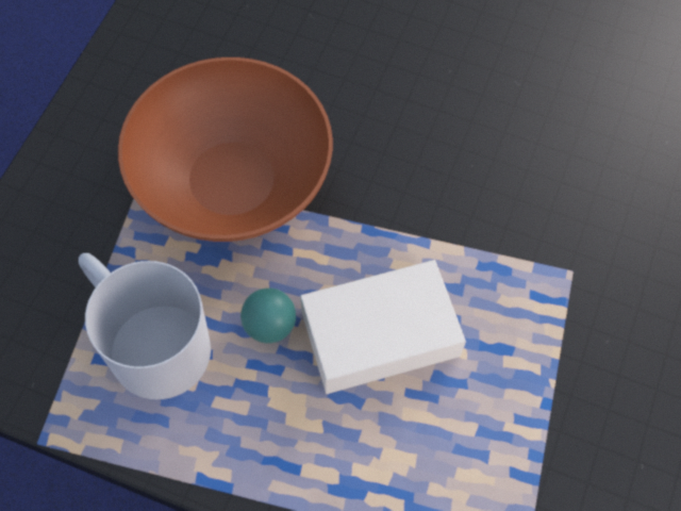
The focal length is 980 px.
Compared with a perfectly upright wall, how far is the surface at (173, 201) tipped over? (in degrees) 51 deg
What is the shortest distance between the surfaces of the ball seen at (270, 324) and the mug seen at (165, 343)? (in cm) 3 cm
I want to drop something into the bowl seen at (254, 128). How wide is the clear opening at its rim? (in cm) 16 cm
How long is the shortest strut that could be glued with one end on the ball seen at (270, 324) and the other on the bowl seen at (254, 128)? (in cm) 4 cm
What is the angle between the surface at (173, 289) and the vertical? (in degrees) 2 deg
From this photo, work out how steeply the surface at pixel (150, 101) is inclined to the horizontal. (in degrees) 71 deg
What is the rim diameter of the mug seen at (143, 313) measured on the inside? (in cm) 8 cm
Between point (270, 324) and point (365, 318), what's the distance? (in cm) 7 cm
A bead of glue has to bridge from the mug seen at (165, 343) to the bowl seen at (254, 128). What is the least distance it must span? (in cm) 4 cm
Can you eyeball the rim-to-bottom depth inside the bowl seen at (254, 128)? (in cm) 5 cm
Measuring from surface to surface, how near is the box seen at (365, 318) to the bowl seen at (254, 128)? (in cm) 5 cm
